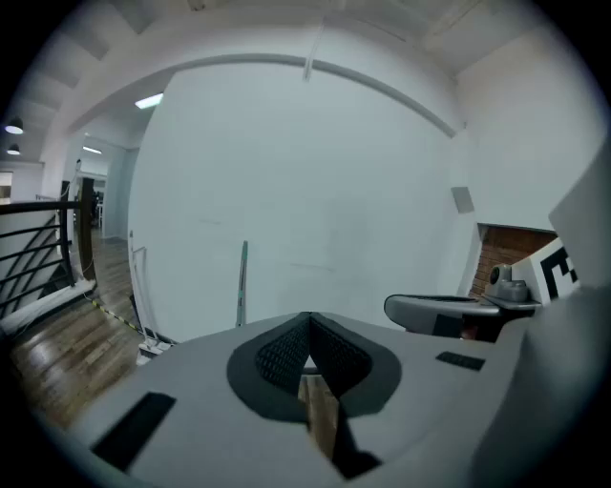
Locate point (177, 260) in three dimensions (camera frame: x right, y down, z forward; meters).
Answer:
(-0.731, 0.101, 0.651)

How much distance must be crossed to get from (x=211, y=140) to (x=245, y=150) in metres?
0.210

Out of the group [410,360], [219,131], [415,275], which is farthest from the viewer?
[415,275]

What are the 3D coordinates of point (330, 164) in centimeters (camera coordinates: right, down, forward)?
(12.2, -39.6, 66.5)

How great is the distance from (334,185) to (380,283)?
24.95 inches

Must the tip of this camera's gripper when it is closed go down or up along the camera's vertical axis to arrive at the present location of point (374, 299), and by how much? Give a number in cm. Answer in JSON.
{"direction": "down", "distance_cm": 30.4}

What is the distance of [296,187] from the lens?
2.192ft

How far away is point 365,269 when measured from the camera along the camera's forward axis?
0.780 m

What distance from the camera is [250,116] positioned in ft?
1.874

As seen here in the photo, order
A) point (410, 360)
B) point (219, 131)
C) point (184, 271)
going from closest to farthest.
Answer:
1. point (410, 360)
2. point (219, 131)
3. point (184, 271)

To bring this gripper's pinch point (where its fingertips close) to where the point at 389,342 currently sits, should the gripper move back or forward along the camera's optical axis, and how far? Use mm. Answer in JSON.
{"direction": "back", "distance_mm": 58}

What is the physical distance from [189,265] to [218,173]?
0.516 metres

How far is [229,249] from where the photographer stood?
681mm

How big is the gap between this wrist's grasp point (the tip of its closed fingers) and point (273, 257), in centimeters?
62.8

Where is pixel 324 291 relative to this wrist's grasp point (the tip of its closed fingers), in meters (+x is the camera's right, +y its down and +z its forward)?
(0.090, 0.215, 0.661)

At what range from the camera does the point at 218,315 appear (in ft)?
2.364

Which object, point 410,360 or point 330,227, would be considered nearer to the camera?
point 410,360

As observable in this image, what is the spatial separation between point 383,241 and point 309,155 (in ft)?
2.004

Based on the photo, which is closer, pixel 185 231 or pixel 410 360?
pixel 410 360

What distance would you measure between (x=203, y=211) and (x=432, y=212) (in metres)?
1.386

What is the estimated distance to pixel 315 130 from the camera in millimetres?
622

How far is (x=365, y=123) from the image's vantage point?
0.638 meters

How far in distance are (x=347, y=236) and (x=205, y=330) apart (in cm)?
103.9

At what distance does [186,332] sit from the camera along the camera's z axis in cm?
71.0

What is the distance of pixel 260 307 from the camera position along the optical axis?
2.438 feet

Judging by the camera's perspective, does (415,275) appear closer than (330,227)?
No

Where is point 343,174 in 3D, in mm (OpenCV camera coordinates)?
(187, -348, 682)
